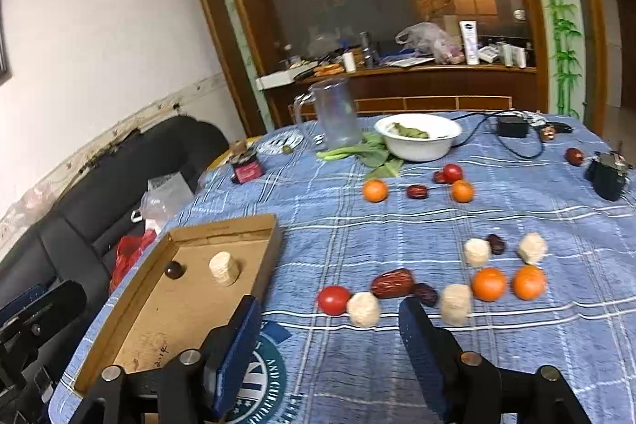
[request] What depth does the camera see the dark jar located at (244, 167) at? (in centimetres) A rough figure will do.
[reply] Estimated at 54cm.
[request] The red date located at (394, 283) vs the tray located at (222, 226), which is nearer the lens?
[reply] The red date, it seems.
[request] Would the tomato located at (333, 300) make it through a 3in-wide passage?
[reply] yes
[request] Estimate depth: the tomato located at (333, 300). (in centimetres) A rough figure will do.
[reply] About 26cm.
